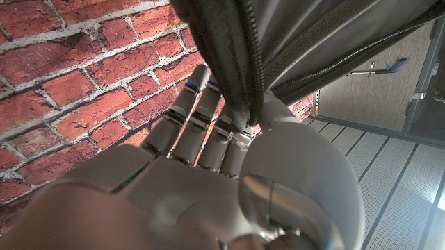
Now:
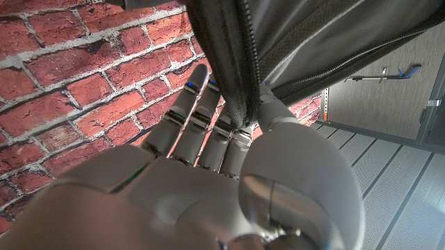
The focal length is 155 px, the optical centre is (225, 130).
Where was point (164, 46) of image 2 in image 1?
[151, 40]
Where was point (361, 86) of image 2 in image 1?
[351, 80]
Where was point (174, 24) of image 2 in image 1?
[161, 16]
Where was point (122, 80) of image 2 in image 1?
[105, 77]
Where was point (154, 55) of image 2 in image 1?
[141, 49]
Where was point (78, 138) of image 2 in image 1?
[58, 141]
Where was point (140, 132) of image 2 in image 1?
[128, 132]
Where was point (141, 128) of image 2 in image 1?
[129, 128]
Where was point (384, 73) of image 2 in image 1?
[372, 67]
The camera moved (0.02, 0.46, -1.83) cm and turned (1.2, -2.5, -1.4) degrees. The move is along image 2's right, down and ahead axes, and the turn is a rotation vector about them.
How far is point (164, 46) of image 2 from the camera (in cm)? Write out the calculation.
In image 1: (151, 40)
Lens distortion: small, but non-square pixels can throw off triangulation
Estimated depth ~ 51.4 cm
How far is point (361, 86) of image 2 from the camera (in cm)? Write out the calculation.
In image 1: (351, 80)
Lens distortion: small
With the camera's turn undone = (351, 80) rotated by (-1.2, 2.5, 1.4) degrees = (363, 85)
Disparity in x = 363 - 361 = 2 px, too small to triangulate
Estimated depth ~ 178.5 cm
